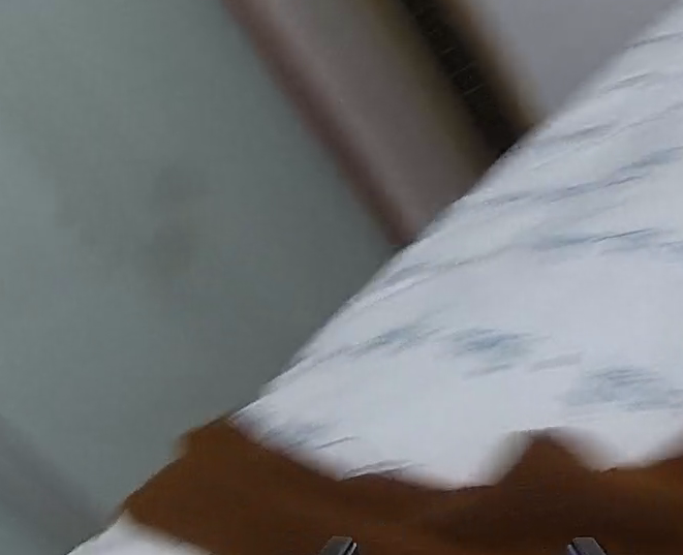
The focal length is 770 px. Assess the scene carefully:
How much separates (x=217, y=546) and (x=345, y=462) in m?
0.07

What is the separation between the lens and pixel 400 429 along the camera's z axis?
0.31 m

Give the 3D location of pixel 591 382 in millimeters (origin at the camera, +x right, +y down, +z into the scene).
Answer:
(90, 37, 267)

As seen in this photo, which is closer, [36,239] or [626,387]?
[626,387]

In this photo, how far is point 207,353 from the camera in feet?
2.91

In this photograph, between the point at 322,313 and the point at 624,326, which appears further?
the point at 322,313

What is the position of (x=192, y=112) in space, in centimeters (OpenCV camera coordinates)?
(-20.4, -22.5, 101.7)

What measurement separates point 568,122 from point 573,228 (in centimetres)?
15.6

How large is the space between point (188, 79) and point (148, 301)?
35.7 cm

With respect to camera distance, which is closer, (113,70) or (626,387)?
(626,387)

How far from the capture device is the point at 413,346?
34.1cm

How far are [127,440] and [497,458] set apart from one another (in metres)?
0.55

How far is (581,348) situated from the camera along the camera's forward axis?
28.1 centimetres

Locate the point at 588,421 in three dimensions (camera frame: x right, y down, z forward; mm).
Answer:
(86, 50, 256)

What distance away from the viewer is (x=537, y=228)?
358 millimetres

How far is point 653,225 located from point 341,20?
96.3 cm

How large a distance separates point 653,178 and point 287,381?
0.668 ft

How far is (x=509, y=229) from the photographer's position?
0.38 meters

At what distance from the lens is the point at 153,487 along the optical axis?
0.37m

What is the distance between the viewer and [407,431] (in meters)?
0.30

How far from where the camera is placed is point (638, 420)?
0.800 feet

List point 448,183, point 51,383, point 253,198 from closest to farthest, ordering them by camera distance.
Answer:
point 51,383, point 253,198, point 448,183

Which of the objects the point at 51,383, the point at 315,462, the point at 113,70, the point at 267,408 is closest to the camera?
the point at 315,462
